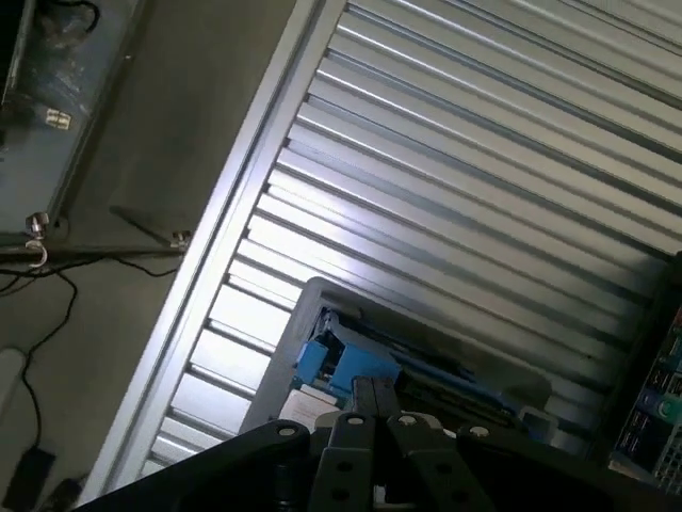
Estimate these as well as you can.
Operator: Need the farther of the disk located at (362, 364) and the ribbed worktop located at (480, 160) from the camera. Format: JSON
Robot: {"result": "ribbed worktop"}
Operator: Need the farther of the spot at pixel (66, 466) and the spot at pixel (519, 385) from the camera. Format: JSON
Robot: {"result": "spot at pixel (66, 466)"}
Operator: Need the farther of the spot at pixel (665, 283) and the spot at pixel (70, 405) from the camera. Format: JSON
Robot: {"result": "spot at pixel (70, 405)"}
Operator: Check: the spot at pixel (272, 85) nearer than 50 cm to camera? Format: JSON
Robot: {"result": true}
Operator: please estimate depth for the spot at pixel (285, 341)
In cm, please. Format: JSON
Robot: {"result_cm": 33.2}
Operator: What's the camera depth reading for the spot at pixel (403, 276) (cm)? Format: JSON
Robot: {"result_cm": 33.8}
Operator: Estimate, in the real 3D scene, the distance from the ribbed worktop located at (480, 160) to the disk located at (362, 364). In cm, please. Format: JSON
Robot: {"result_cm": 22.6}
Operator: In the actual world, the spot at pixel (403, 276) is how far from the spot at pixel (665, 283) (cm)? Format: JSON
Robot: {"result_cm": 20.8}
